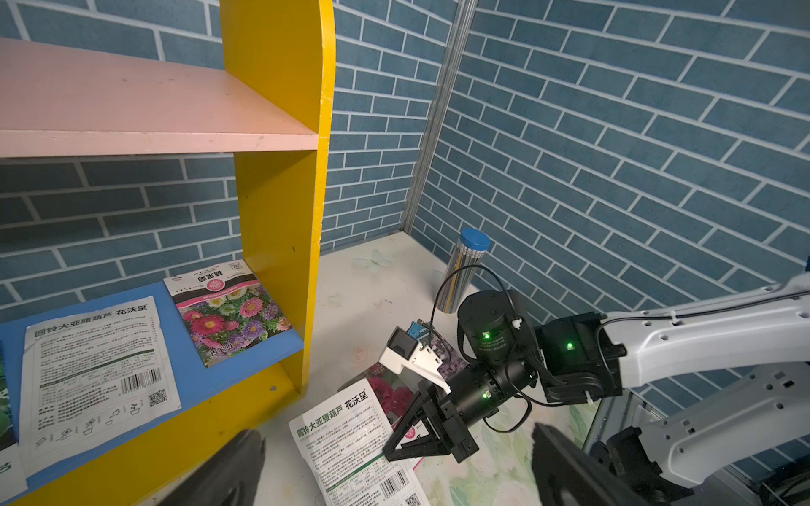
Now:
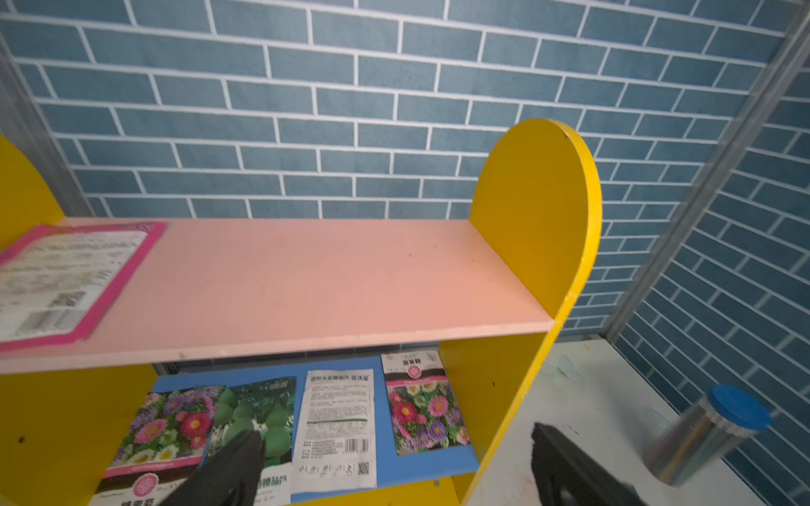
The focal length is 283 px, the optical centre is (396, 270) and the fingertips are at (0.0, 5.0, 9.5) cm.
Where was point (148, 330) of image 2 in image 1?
out of view
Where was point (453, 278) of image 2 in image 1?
[196, 103]
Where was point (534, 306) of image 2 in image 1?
[297, 125]
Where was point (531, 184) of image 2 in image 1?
out of view
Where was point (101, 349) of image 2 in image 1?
out of view
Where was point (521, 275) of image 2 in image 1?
[283, 105]
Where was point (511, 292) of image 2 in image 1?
[270, 115]
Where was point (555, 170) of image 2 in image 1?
out of view
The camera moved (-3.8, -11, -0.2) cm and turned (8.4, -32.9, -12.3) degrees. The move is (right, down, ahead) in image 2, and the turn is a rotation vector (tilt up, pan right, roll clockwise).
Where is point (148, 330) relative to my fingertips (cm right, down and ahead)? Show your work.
Same point in image 1: out of view, so can't triangulate
Depth by eye ≈ 20.6 cm
Right of the camera ≈ -18.0 cm
Down from the camera ≈ 4.0 cm
From the fingertips = (right, down, depth) − fingertips = (-18.0, 4.0, 20.6) − (0.0, 5.0, 9.5) = (-18.0, -1.0, 11.1) cm
Between the fingers? no
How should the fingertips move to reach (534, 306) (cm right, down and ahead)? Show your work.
Same point in image 1: (297, 125)
Lens distortion: small, but non-square pixels can throw off triangulation
Depth by eye ≈ 26.8 cm
Right of the camera ≈ 13.1 cm
Down from the camera ≈ 3.2 cm
From the fingertips = (right, down, depth) − fingertips = (13.1, 3.2, 26.8) − (0.0, 5.0, 9.5) = (13.1, -1.8, 17.3) cm
Between the fingers? no
